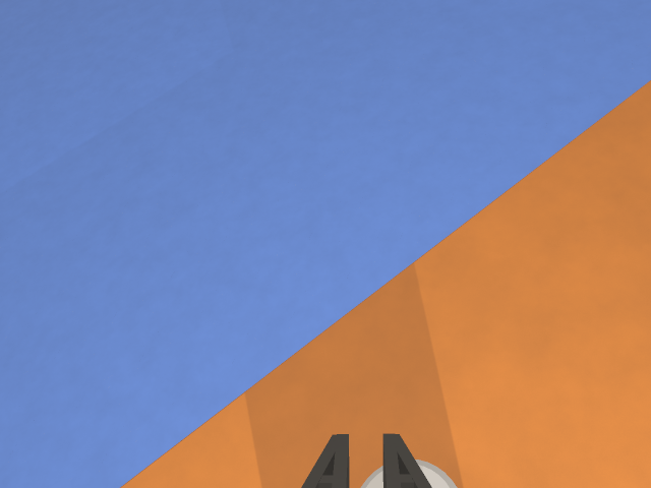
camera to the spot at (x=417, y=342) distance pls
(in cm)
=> 54.9 cm
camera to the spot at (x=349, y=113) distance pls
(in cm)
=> 183.1 cm
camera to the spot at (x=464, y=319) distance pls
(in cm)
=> 55.0 cm
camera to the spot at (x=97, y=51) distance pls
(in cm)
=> 239.1 cm
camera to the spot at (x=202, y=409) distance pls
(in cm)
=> 137.3 cm
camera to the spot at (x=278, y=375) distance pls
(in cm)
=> 56.5 cm
